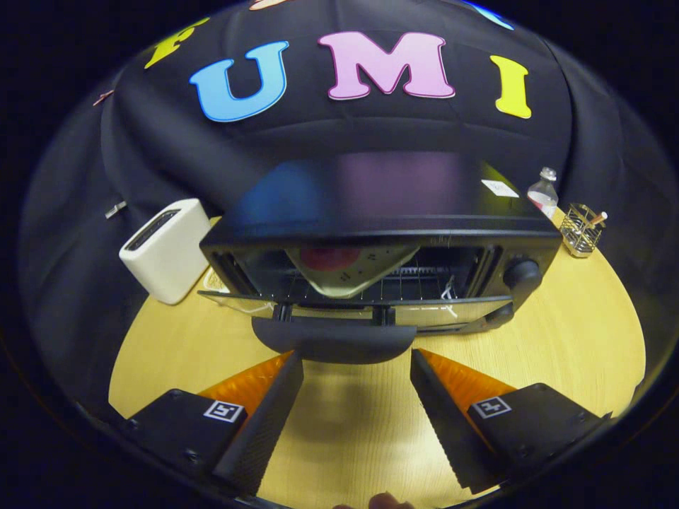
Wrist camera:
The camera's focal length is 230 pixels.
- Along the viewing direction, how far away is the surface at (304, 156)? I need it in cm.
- Roughly 63.9 centimetres
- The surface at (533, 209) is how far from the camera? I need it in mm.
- Roughly 152 millimetres
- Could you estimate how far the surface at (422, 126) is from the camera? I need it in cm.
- Roughly 55.1 centimetres
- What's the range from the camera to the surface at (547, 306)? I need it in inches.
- Roughly 9.3 inches
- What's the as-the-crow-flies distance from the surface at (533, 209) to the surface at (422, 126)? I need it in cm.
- Roughly 55.8 centimetres
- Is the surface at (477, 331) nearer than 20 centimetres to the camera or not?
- No
